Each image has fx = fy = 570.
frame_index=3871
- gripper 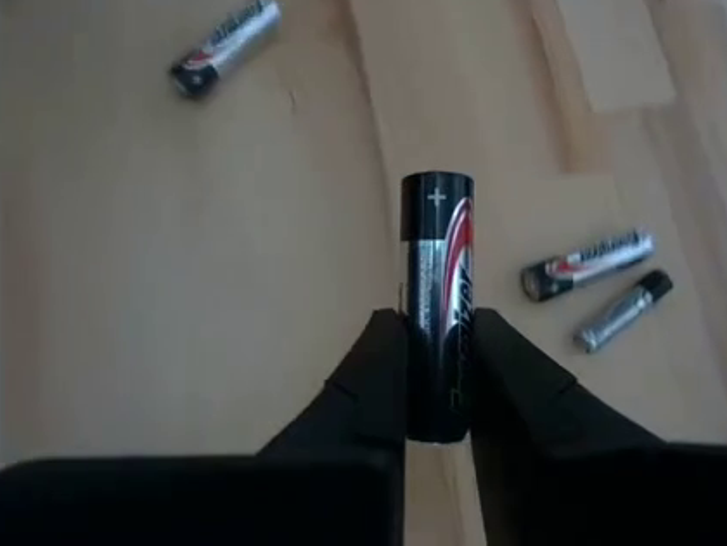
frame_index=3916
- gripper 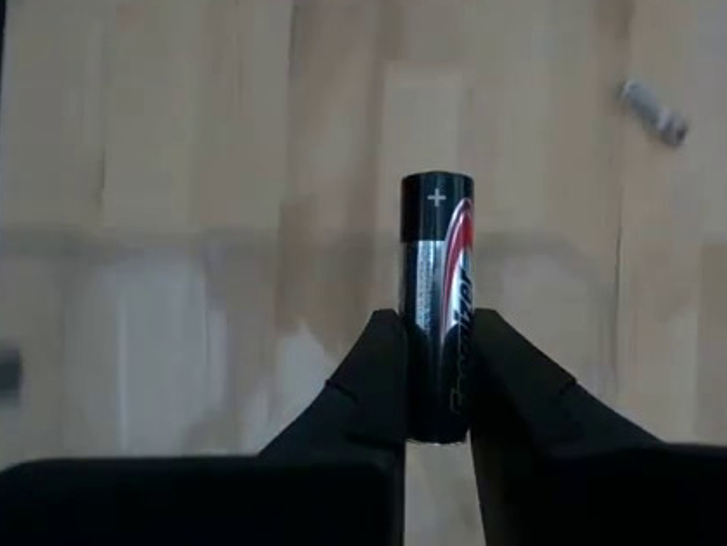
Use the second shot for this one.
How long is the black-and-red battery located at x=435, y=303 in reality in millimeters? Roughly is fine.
About 45 mm
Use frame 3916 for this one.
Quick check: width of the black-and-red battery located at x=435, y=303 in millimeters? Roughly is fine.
About 13 mm
